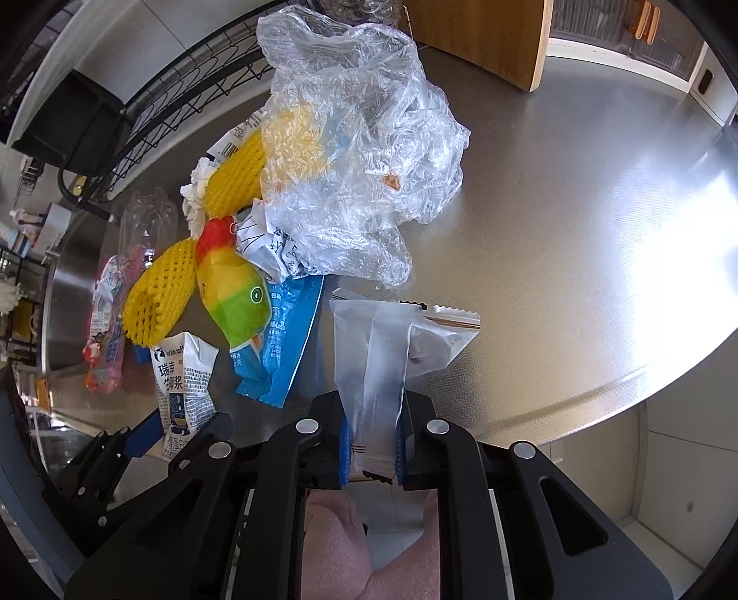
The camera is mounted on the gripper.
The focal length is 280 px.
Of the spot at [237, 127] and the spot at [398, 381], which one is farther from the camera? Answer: the spot at [237, 127]
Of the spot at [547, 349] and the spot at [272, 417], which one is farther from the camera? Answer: the spot at [272, 417]
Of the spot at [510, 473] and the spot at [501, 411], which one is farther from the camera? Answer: the spot at [501, 411]
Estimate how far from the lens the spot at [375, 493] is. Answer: 0.881 m
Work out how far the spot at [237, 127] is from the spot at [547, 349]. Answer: 0.277 m
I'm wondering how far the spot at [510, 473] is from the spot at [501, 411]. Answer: 0.091 m
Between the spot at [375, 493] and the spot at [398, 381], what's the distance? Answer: 1.044 m
